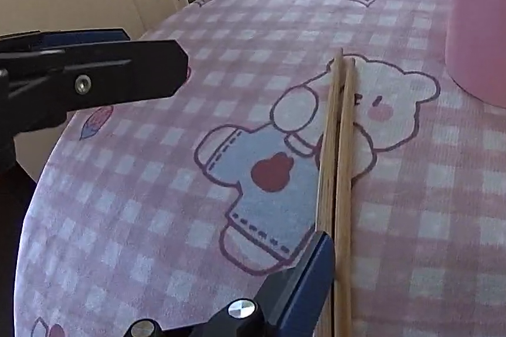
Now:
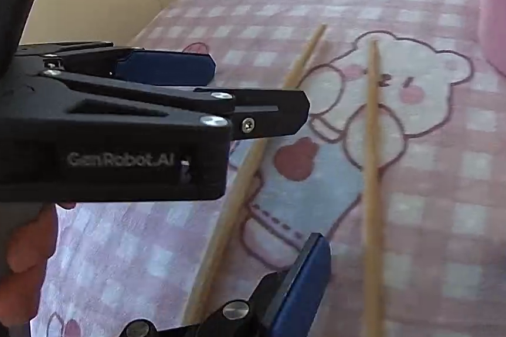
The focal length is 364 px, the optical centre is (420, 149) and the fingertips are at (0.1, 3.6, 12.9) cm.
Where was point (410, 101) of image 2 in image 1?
[379, 118]
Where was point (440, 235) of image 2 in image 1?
[407, 240]
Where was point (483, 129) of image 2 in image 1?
[447, 143]
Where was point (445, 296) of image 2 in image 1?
[413, 297]
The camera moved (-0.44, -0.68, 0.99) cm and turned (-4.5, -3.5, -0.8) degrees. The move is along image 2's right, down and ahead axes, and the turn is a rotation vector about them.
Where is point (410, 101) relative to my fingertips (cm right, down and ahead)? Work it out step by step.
Match in image 1: (379, 118)
Lens distortion: small
With the camera's turn undone = (379, 118) rotated by (4.5, 3.5, 0.8) degrees = (402, 89)
Shift in y = 89 - 101 = -12 px
Pixels from centre = 89 - 149 = -60 px
Depth = (focal length · move down - pixels from centre · move ahead) / shift = (364 · (-0.68) - (-60) · 0.99) / (-12) = (-247.52 - (-59.4)) / (-12) = -188.12 / (-12) = 15.7 cm
Right of the camera = (x - centre x) · depth / focal length = (410 - 420) · 15.7 / 364 = -0.4 cm
Down from the camera = (y - centre y) · depth / focal length = (101 - 149) · 15.7 / 364 = -2.1 cm
From the fingertips = (right, down, depth) - fingertips = (-0.4, -2.1, 15.7) - (0.1, 3.6, 12.9) = (-0.5, -5.7, 2.8) cm
Between the fingers? no
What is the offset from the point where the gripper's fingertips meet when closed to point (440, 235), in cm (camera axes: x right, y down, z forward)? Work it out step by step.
Match in image 1: (407, 240)
Lens distortion: small
With the camera's turn undone = (407, 240) rotated by (4.5, 3.5, 0.8) degrees = (428, 210)
Shift in y = 210 - 235 = -25 px
Pixels from centre = 210 - 149 = 61 px
Depth = (focal length · move down - pixels from centre · move ahead) / shift = (364 · (-0.68) - 61 · 0.99) / (-25) = (-247.52 - 60.39) / (-25) = -307.91 / (-25) = 12.3 cm
Right of the camera = (x - centre x) · depth / focal length = (440 - 420) · 12.3 / 364 = 0.7 cm
Down from the camera = (y - centre y) · depth / focal length = (235 - 149) · 12.3 / 364 = 2.9 cm
From the fingertips = (right, down, depth) - fingertips = (0.7, 2.9, 12.3) - (0.1, 3.6, 12.9) = (0.6, -0.7, -0.6) cm
Between the fingers? yes
